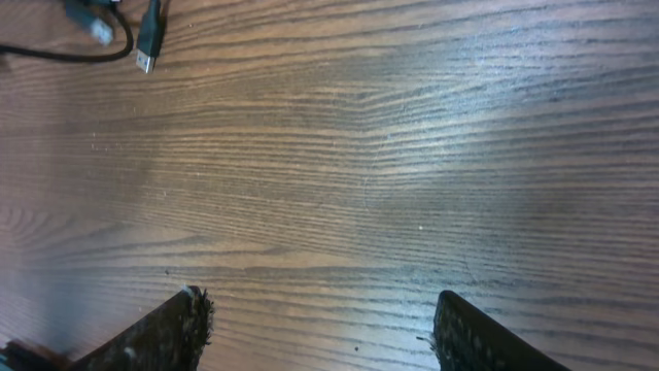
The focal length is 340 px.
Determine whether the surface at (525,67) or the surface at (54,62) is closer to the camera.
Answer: surface at (525,67)
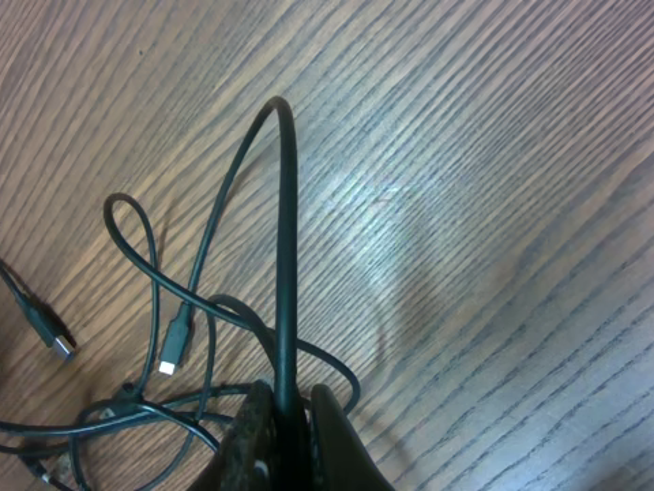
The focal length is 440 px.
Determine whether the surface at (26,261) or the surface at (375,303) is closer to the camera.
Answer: surface at (375,303)
